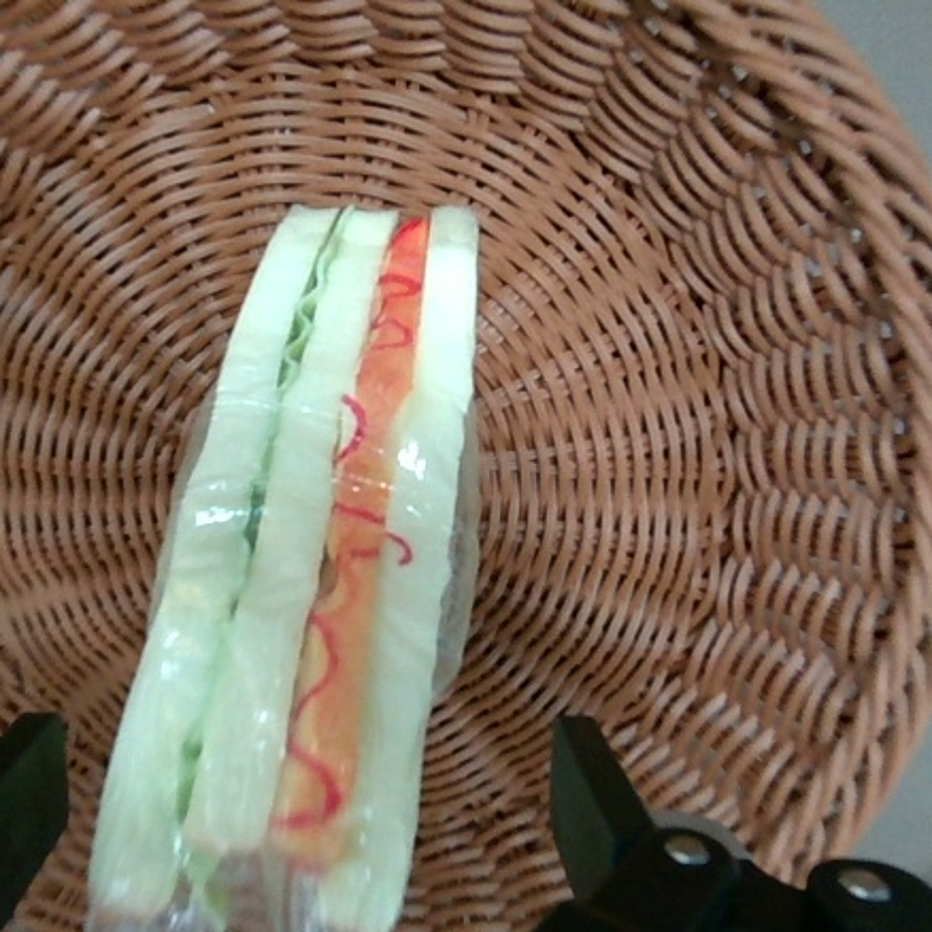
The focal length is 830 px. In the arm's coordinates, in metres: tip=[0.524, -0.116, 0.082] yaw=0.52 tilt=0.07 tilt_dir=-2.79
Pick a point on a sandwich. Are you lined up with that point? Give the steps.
Sandwich: at (307, 624)
Going straight down, the gripper lands at: (314, 730)
Gap right in the picture ≈ 0.003 m
Gap up in the picture ≈ 0.030 m
Picture right, in the arm's axes = (cos(yaw), sin(yaw)) = (cos(0.52), sin(0.52)) = (0.868, 0.497)
Picture up, in the arm's axes = (-sin(yaw), cos(yaw)) = (-0.497, 0.868)
Move = gap right · picture right + gap up · picture up = 0.003 · (0.868, 0.497) + 0.030 · (-0.497, 0.868) = (-0.012, 0.028) m
Target = tip + move = (0.524, -0.116) + (-0.012, 0.028) = (0.512, -0.088) m
Length of the move = √((-0.012)² + 0.028²) = 0.030 m
Lined up (within 0.02 m)? 0.030 ≥ 0.02, so no
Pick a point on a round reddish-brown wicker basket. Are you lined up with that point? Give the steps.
Round reddish-brown wicker basket: at (711, 369)
Going straight down, the gripper lands at: (314, 730)
Gap right in the picture ≈ 0.097 m
Gap up in the picture ≈ 0.068 m
Picture right, in the arm's axes = (cos(yaw), sin(yaw)) = (cos(0.52), sin(0.52)) = (0.868, 0.497)
Picture up, in the arm's axes = (-sin(yaw), cos(yaw)) = (-0.497, 0.868)
Move = gap right · picture right + gap up · picture up = 0.097 · (0.868, 0.497) + 0.068 · (-0.497, 0.868) = (0.050, 0.107) m
Target = tip + move = (0.524, -0.116) + (0.050, 0.107) = (0.574, -0.009) m
Length of the move = √(0.050² + 0.107²) = 0.118 m
Lined up (within 0.02 m)? 0.118 ≥ 0.02, so no
